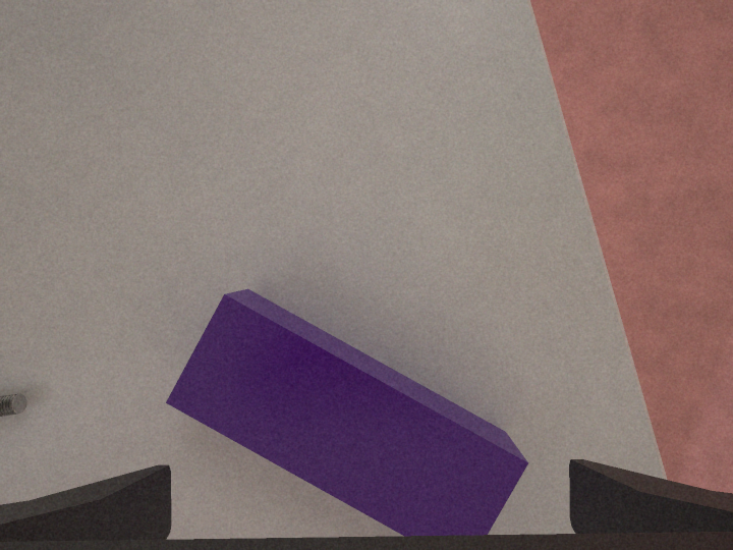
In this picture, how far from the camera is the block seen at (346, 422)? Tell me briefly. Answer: 17 centimetres.
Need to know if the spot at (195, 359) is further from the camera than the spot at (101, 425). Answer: No.
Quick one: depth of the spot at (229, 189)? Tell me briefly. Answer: Depth: 19 centimetres.
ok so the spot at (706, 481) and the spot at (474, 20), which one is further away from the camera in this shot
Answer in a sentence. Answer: The spot at (706, 481) is further.
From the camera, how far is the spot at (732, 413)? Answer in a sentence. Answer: I'd estimate 83 centimetres.
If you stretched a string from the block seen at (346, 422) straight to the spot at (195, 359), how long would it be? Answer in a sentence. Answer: It's about 6 centimetres.
